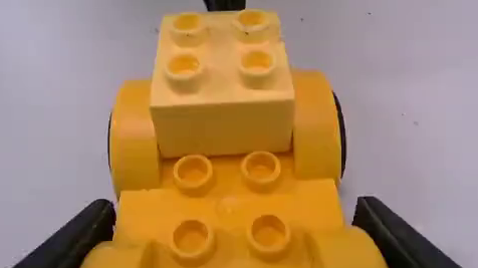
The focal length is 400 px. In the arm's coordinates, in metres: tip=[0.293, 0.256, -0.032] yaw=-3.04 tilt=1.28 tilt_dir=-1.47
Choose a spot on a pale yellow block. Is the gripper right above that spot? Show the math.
Pale yellow block: at (222, 128)
Going straight down, the gripper lands at: (241, 221)
Offset right in the picture ≈ -0.003 m
Offset up in the picture ≈ 0.011 m
Picture right, in the arm's axes = (cos(yaw), sin(yaw)) = (cos(-3.04), sin(-3.04)) = (-0.995, -0.101)
Picture up, in the arm's axes = (-sin(yaw), cos(yaw)) = (0.101, -0.995)
Move = offset right × picture right + offset up × picture up = -0.003 × (-0.995, -0.101) + 0.011 × (0.101, -0.995) = (0.004, -0.011) m
Target = tip + move = (0.293, 0.256) + (0.004, -0.011) = (0.297, 0.245) m
Distance to move = √(0.004² + (-0.011)²) = 0.012 m
Lined up (within 0.02 m)? 0.012 < 0.02, so yes
